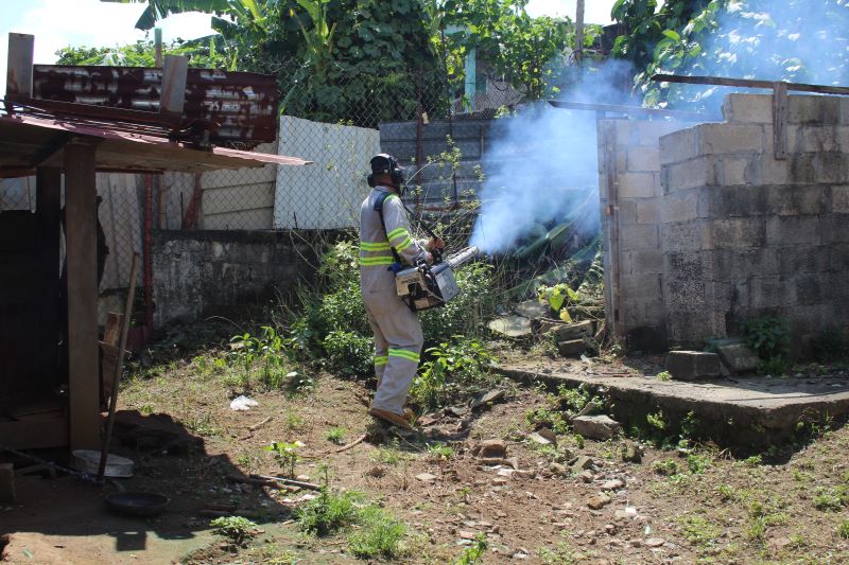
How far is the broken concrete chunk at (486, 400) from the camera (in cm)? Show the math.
Opposite edges: (472, 408), (502, 389)
Physical span ~ 31.5 cm
Span in the image = sqrt((502 - 472)**2 + (408 - 389)**2) = 36 px
Focal length ~ 810 px
Distance = focal length * physical span / span in the image = 810 * 31.5 / 36 = 708.8 cm
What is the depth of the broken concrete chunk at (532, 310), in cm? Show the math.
Opposite edges: (515, 312), (547, 307)
Physical span ~ 34.6 cm
Span in the image = sqrt((547 - 515)**2 + (312 - 307)**2) = 32 px
Distance = focal length * physical span / span in the image = 810 * 34.6 / 32 = 875.8 cm
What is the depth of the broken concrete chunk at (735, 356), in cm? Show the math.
Opposite edges: (721, 358), (759, 358)
Physical span ~ 31.1 cm
Span in the image = 759 - 721 = 38 px
Distance = focal length * physical span / span in the image = 810 * 31.1 / 38 = 662.9 cm
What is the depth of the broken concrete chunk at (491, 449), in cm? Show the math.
Opposite edges: (478, 451), (507, 451)
Physical span ~ 20.6 cm
Span in the image = 507 - 478 = 29 px
Distance = focal length * physical span / span in the image = 810 * 20.6 / 29 = 575.4 cm
